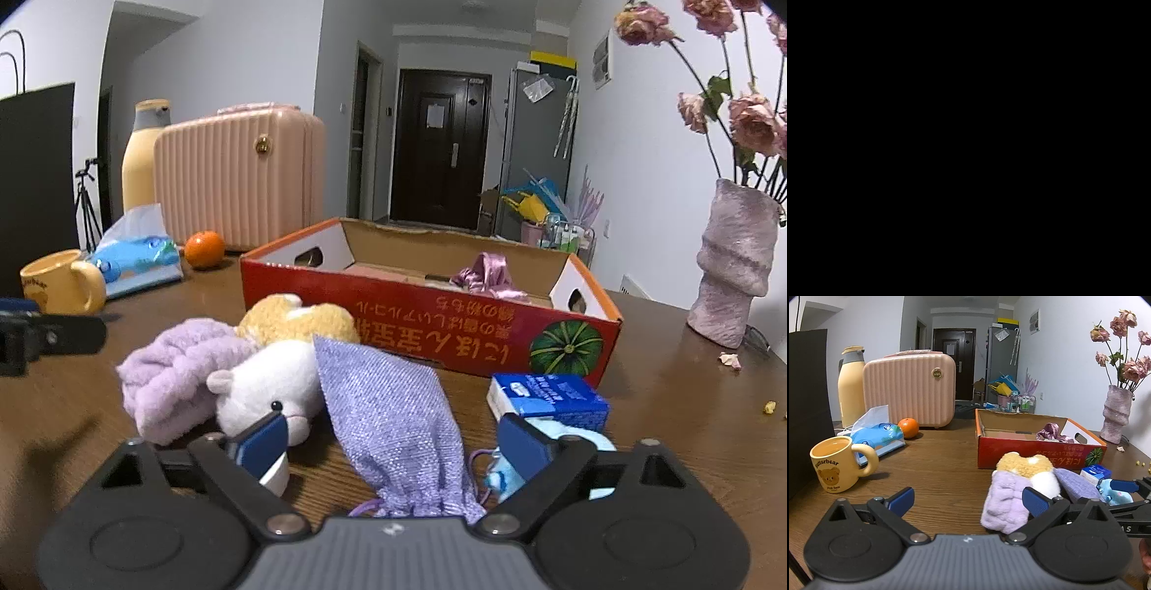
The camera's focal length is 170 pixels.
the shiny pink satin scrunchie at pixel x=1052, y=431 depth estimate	427 millimetres.
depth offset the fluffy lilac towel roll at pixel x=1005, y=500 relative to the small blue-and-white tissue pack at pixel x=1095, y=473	-84 millimetres.
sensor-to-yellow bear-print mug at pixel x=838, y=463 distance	223 millimetres.
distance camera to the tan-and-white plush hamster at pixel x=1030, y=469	261 millimetres.
